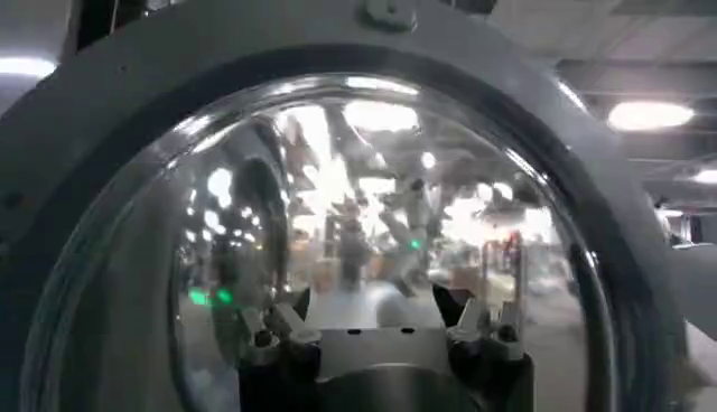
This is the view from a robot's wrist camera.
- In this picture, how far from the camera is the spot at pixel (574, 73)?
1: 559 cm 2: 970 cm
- 1
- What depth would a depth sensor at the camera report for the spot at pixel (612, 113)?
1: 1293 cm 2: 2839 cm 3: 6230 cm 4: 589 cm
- 4
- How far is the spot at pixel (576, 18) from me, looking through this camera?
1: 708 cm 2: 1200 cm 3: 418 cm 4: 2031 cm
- 3
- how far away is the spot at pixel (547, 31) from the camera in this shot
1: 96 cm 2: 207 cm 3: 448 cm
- 3
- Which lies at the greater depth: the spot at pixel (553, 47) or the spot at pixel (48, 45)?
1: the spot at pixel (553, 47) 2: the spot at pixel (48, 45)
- 1
